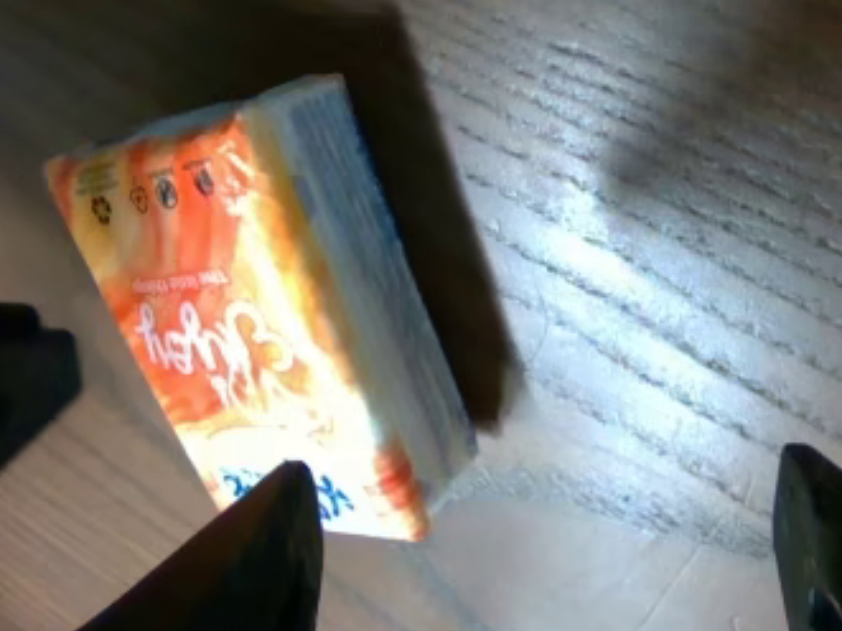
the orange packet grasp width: 1.9 inches
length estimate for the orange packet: 2.7 inches
